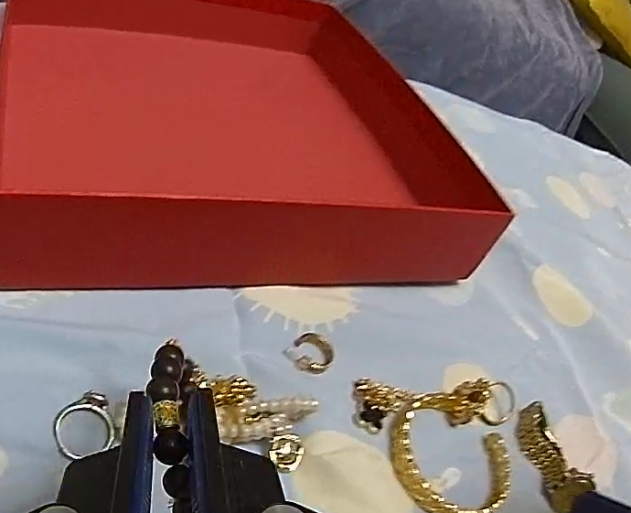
Tell me: the spot at [599, 174] or the spot at [38, 248], which is nearer the camera? It's the spot at [38, 248].
whats closer to the camera the spot at [566, 203] or the spot at [561, 414] The nearer one is the spot at [561, 414].
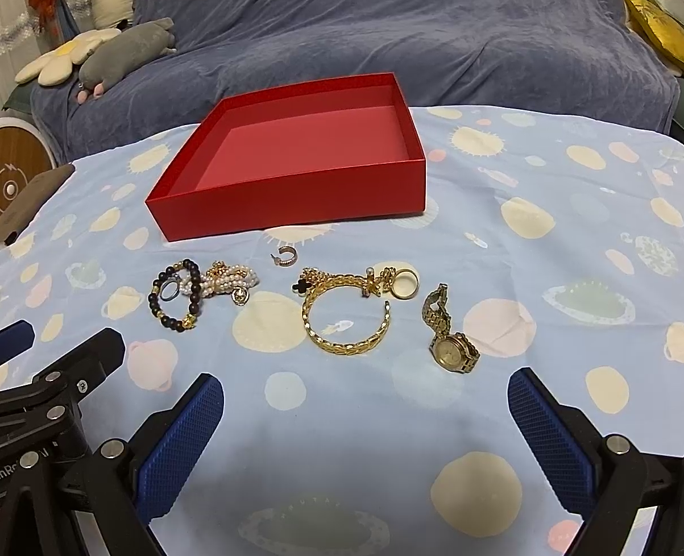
Tell me: the spot at [608, 173] or the spot at [313, 342], which is nearer the camera? It's the spot at [313, 342].
whats closer to the camera the spot at [234, 114] or the spot at [191, 422] The nearer one is the spot at [191, 422].
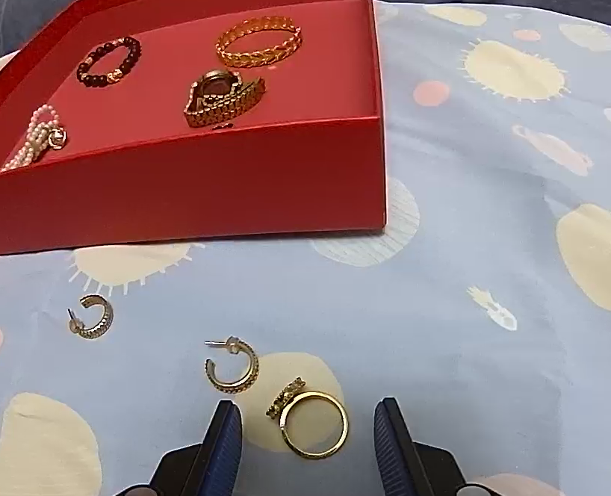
Tell me: the spot at [476, 145] or the spot at [440, 312], which is nearer the camera? It's the spot at [440, 312].
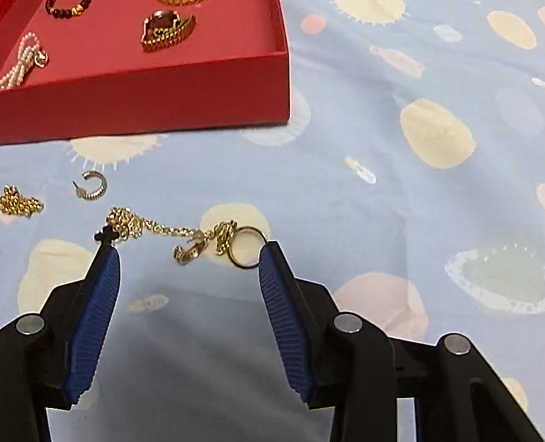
Tell me: the spot at [373, 26] or the spot at [80, 436], which is nearer the camera? It's the spot at [80, 436].
